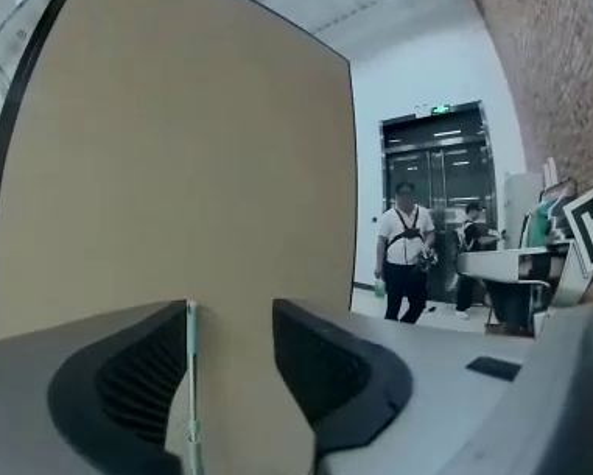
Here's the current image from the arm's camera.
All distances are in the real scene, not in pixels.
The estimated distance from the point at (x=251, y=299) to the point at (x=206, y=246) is 17cm.
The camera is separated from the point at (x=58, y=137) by 23cm.
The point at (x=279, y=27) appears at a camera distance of 53cm.
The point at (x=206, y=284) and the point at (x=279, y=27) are 75cm apart.
